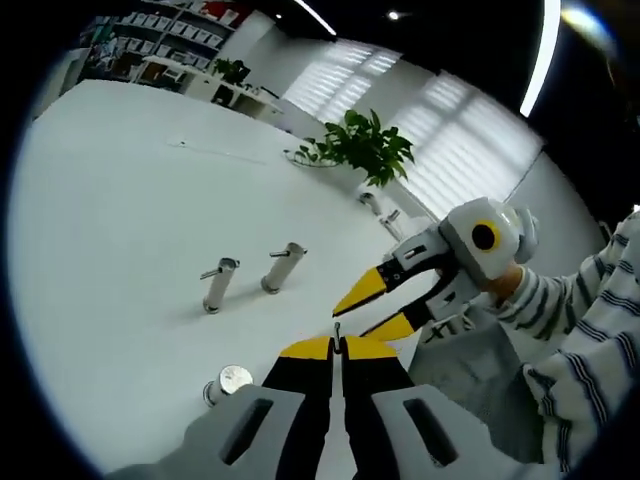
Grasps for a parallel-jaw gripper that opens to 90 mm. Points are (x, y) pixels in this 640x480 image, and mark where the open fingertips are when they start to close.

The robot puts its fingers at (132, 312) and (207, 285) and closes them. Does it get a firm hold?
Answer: No

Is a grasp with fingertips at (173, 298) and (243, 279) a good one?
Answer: Yes

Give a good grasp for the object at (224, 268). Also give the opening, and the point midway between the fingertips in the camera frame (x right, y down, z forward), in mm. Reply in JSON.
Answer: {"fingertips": [[191, 274], [240, 296]], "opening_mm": 47, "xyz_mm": [-100, 34, 156]}

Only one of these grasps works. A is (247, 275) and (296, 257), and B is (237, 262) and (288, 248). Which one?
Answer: A

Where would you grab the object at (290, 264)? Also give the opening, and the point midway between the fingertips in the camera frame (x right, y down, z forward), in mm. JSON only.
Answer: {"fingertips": [[275, 249], [289, 287]], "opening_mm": 55, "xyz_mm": [-58, 24, 229]}

